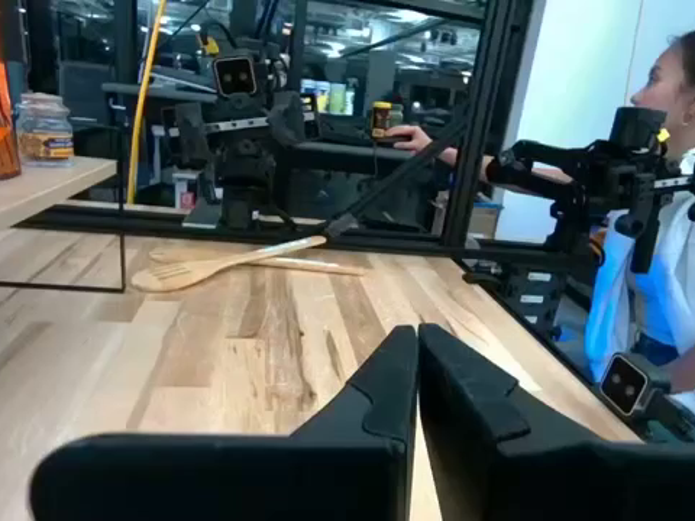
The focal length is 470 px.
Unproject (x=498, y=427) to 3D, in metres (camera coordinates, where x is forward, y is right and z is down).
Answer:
(0.059, 0.020, 0.022)

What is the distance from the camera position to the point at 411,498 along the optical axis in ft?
0.992

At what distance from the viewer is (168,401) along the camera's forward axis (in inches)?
14.48

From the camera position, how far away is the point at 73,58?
2.807 metres

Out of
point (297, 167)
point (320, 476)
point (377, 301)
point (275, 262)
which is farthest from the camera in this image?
point (297, 167)

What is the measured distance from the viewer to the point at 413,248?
80.9 centimetres

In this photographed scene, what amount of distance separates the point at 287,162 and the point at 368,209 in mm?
493

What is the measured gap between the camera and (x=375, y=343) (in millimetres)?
497

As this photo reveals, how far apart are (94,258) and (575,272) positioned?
81.4 centimetres

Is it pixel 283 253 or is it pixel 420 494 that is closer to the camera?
pixel 420 494

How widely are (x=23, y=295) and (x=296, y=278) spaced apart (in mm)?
307

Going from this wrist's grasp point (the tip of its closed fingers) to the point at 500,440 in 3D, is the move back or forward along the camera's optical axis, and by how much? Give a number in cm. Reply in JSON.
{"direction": "back", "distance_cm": 5.3}

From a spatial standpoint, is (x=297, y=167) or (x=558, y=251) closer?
(x=558, y=251)

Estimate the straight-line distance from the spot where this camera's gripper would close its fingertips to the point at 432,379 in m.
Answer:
0.026

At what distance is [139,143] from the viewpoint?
1.088 meters

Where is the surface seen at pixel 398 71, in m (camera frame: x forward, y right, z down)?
(2.327, 0.257, -0.939)

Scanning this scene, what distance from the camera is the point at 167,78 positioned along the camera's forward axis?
1061 mm

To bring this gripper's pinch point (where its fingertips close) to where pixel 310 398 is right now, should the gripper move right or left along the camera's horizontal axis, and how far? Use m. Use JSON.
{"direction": "left", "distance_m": 0.044}

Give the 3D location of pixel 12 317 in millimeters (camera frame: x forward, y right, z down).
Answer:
(458, -324, 55)

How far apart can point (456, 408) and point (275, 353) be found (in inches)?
15.63

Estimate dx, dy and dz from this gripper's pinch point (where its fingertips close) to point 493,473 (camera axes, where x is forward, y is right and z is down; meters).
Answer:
(-0.053, 0.004, 0.005)

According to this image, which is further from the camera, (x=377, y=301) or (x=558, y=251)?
(x=558, y=251)

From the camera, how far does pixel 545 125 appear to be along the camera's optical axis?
2994 mm

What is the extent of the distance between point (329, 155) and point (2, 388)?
927 millimetres

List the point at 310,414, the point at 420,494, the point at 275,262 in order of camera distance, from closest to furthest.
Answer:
the point at 420,494
the point at 310,414
the point at 275,262

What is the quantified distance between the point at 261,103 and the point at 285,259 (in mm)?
220

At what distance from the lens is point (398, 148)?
4.106ft
